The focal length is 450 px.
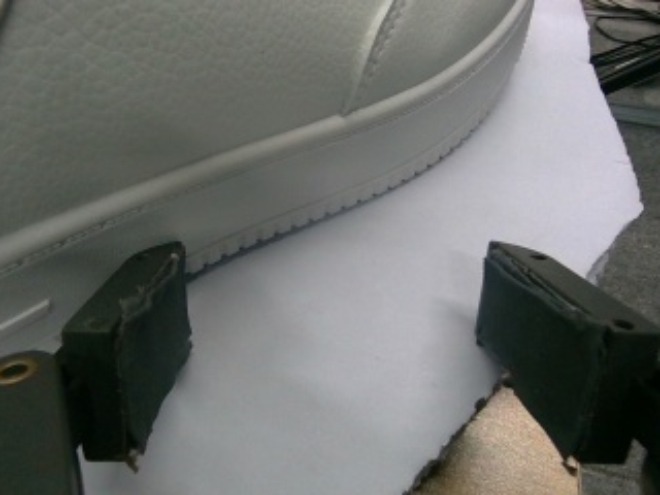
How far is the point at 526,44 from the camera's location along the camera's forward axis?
0.189 metres

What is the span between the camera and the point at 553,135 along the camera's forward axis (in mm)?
155

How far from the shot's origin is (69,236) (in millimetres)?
79

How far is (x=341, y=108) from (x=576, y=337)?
6.6 centimetres

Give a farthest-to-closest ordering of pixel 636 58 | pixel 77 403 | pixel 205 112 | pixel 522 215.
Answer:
1. pixel 636 58
2. pixel 522 215
3. pixel 205 112
4. pixel 77 403

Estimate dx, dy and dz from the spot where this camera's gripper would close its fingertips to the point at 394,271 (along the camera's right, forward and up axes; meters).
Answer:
(0.017, 0.008, 0.000)

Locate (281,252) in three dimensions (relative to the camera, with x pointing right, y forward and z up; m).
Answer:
(-0.013, 0.122, -0.001)

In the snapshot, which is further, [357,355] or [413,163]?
[413,163]

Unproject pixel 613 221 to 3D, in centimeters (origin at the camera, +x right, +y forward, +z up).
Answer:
(8.1, 13.4, 0.7)

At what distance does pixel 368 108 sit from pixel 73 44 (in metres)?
0.067

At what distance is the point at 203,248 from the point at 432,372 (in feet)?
0.201

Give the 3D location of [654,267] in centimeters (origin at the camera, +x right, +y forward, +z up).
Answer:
(60.9, 89.0, -3.7)

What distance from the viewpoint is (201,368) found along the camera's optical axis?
102 mm

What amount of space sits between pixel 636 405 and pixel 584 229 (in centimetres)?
7.4

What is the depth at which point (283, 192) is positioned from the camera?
110 mm

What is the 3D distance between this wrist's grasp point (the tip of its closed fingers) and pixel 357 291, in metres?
0.009

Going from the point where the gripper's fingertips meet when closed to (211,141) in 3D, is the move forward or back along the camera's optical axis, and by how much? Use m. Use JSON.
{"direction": "back", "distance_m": 0.025}

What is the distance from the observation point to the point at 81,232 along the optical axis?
81mm

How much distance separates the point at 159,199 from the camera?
0.088 meters

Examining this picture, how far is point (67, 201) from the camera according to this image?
2.97 inches

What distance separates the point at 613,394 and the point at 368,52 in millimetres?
79

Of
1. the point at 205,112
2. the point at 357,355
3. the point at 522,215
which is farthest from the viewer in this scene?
the point at 522,215

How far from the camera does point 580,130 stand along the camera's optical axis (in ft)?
0.515

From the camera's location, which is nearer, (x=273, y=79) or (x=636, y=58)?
(x=273, y=79)

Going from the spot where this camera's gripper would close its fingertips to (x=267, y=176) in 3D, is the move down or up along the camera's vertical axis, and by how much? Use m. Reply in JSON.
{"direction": "up", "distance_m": 0.023}

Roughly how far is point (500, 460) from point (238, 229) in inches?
3.22

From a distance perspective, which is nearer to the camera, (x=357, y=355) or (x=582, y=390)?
(x=582, y=390)
